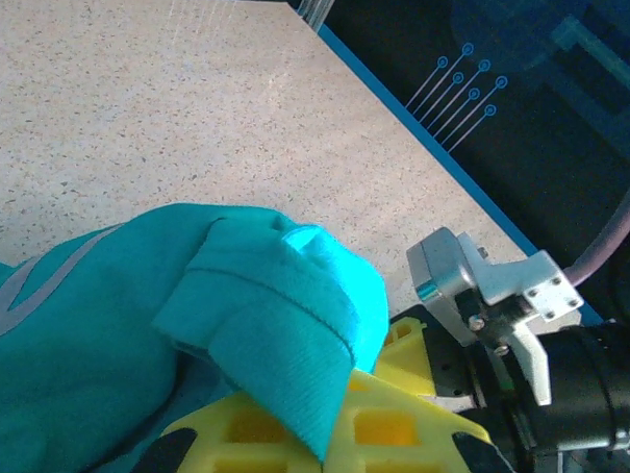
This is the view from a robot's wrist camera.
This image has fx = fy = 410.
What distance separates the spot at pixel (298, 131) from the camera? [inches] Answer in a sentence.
The range from the camera to the spot at pixel (298, 131) is 20.1 in.
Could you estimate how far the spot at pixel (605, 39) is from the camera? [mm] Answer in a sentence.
The spot at pixel (605, 39) lies at roughly 511 mm from the camera.
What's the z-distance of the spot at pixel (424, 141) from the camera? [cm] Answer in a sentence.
The distance from the camera to the spot at pixel (424, 141) is 67.5 cm.
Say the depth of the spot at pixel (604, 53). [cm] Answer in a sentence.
In this image, the depth of the spot at pixel (604, 53) is roughly 51.7 cm.
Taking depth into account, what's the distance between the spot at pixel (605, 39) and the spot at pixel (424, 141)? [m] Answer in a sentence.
The distance separating the spot at pixel (605, 39) and the spot at pixel (424, 141) is roughly 0.267 m.
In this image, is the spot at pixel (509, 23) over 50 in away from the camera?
no
